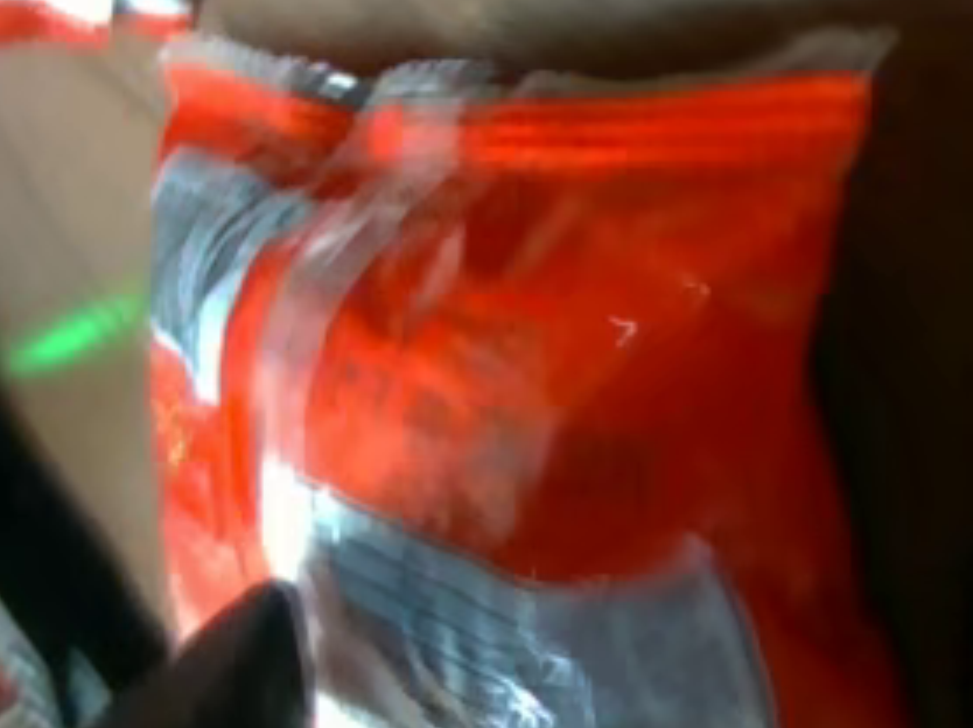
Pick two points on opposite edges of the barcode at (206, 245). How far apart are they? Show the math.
True size: about 2.0 cm
Opposite edges: (160, 337), (246, 168)
Size in pixels = sqrt((246 - 160)^2 + (337 - 168)^2) = 190 px
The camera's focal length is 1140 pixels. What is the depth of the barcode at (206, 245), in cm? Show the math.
Distance from the camera = focal length * true size / size in pixels = 1140 * 2.0 / 190 = 12.0 cm
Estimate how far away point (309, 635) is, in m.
0.091
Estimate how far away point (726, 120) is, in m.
0.076
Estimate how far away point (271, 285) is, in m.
0.097
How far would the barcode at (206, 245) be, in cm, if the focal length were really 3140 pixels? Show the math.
Distance from the camera = focal length * true size / size in pixels = 3140 * 2.0 / 190 = 33.1 cm
